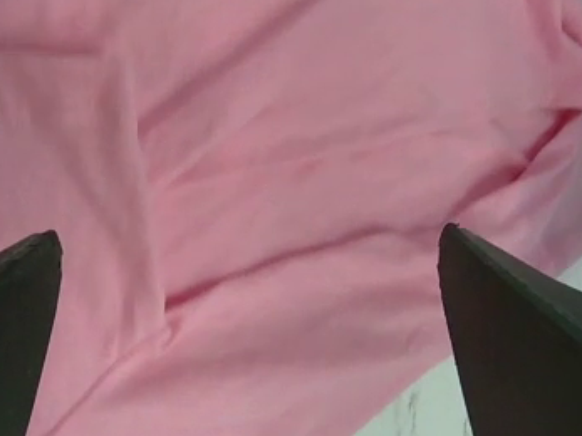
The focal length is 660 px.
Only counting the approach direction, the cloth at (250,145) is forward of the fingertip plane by 0.109 meters.
